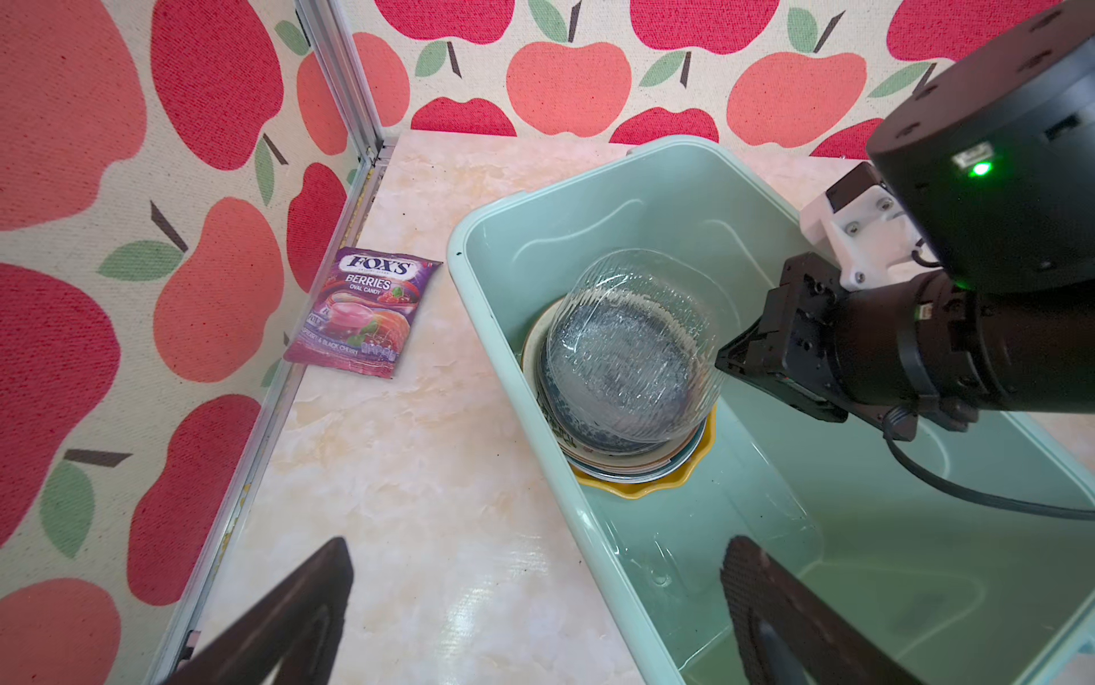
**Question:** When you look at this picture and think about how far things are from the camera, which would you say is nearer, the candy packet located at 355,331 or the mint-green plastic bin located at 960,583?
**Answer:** The mint-green plastic bin.

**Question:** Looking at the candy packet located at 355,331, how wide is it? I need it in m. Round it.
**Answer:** Approximately 0.12 m.

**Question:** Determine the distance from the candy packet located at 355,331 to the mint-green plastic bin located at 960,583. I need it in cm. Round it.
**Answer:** Approximately 51 cm.

